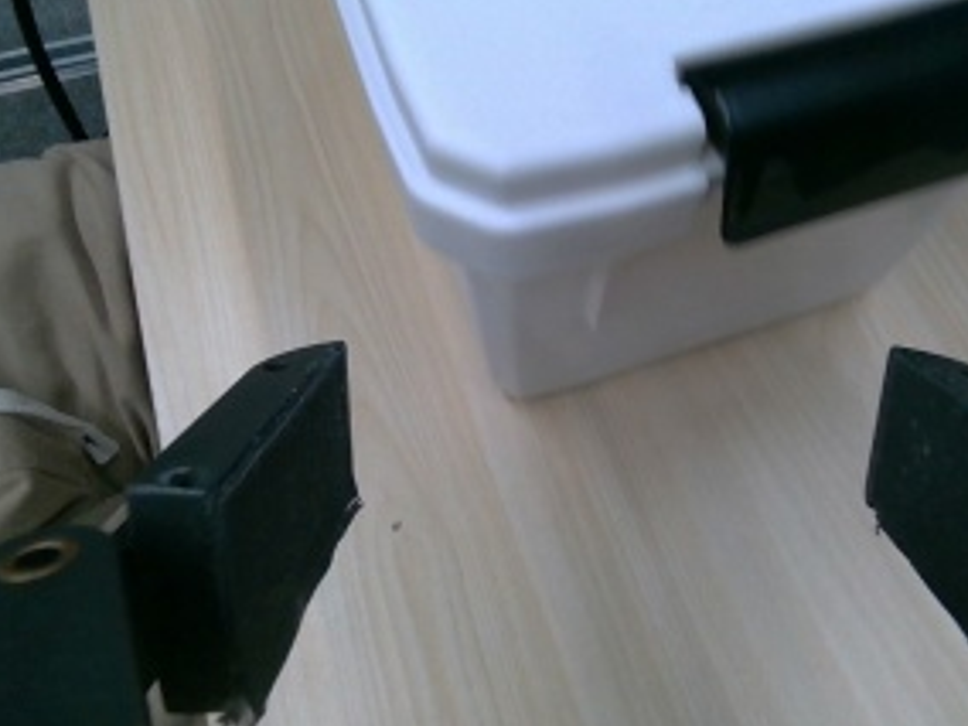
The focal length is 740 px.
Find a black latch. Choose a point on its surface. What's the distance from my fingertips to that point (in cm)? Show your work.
Where the fingertips would meet: at (596, 373), depth ~ 11.2 cm
Black latch: at (860, 114), depth ~ 14.1 cm
Ahead = object depth - fingertip depth = 14.1 - 11.2 = 2.9 cm
Right of the fingertips ~ 5.3 cm
Down from the fingertips ~ -4.8 cm
Total distance = sqrt(ahead**2 + right**2 + down**2) = sqrt(2.9**2 + 5.3**2 + (-4.8)**2) = 7.7 cm
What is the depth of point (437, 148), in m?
0.13
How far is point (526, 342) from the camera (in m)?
0.21
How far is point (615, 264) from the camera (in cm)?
18.3
